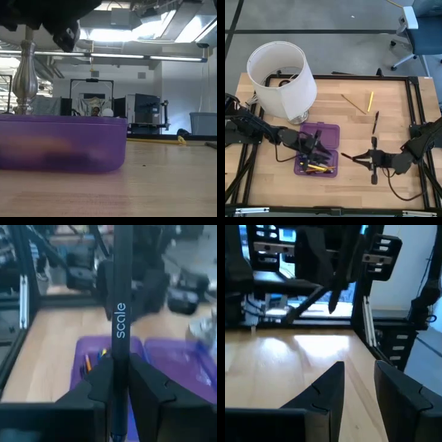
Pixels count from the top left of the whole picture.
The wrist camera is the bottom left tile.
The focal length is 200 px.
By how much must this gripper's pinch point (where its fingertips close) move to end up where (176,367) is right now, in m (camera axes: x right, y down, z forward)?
(0.130, 0.051, 0.293)

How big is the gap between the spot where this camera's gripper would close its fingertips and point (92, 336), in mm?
338

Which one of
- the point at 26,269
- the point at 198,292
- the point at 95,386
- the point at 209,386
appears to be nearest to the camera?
the point at 95,386

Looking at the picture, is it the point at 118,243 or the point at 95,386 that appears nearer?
the point at 95,386

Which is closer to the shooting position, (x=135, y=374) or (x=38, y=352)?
(x=135, y=374)

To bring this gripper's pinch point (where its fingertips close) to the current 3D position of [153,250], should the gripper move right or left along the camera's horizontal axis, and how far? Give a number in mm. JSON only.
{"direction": "right", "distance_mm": 49}

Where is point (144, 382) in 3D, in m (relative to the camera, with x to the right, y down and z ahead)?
(0.014, 0.019, 0.077)

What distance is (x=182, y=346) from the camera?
1.456 feet

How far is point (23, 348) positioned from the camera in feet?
1.488

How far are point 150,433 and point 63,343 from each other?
1.350ft

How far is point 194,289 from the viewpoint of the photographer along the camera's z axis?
0.834ft

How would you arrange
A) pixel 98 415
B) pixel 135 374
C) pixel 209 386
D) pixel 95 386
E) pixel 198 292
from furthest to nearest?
pixel 209 386 → pixel 198 292 → pixel 135 374 → pixel 95 386 → pixel 98 415

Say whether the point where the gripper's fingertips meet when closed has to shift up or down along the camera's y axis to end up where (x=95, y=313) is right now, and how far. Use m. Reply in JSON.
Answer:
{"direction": "up", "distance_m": 0.077}

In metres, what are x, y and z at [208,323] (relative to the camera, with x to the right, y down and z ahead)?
(0.232, -0.023, 0.459)

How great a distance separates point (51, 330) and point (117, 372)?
1.443ft

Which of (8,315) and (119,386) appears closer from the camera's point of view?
(119,386)

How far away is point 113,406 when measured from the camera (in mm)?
100

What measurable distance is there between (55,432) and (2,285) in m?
0.650

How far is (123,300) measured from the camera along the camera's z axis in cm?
9.9

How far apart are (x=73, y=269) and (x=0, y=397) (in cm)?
25.5

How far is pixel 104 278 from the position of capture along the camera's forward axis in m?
0.252

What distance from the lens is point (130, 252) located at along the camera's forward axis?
97 millimetres

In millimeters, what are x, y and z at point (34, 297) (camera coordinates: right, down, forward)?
(-221, -109, 578)

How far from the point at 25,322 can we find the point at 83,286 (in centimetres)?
31.2

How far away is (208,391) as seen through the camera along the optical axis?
0.355 meters

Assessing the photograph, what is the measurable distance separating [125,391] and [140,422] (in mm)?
19

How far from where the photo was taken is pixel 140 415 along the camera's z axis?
85mm
